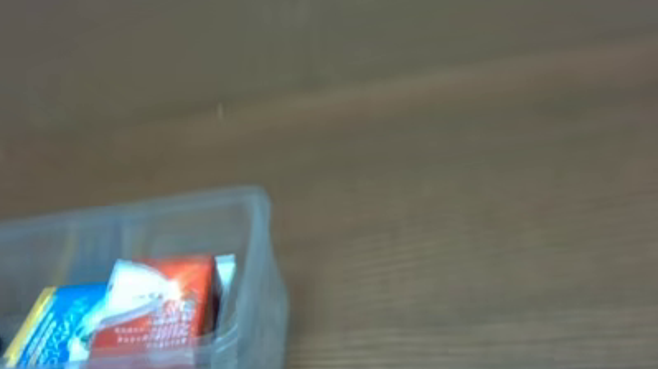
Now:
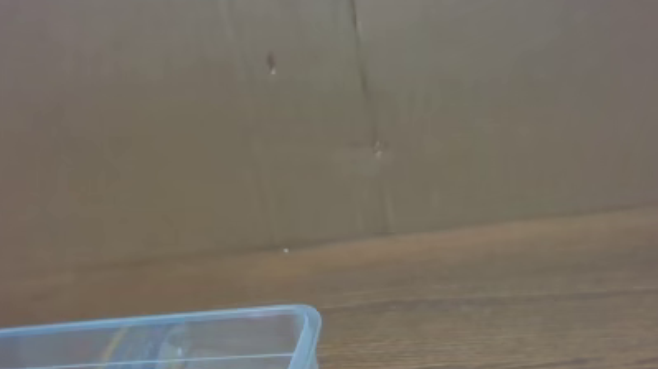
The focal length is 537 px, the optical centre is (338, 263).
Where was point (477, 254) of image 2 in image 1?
[405, 100]
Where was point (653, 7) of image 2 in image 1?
out of view
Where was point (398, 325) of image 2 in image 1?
[335, 180]
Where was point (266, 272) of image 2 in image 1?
[204, 131]
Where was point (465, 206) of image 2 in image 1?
[393, 49]
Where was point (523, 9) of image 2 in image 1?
out of view
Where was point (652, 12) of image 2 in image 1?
out of view
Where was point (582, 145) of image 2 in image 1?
out of view
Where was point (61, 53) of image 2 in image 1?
out of view
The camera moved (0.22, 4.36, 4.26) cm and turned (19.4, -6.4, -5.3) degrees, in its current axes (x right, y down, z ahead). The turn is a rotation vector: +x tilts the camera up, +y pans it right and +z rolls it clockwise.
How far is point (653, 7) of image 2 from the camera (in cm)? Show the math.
Same point in image 1: out of view, so can't triangulate
Estimated depth ≈ 49.6 cm
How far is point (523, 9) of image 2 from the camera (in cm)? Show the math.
Same point in image 1: out of view, so can't triangulate
Estimated depth ≈ 51.6 cm
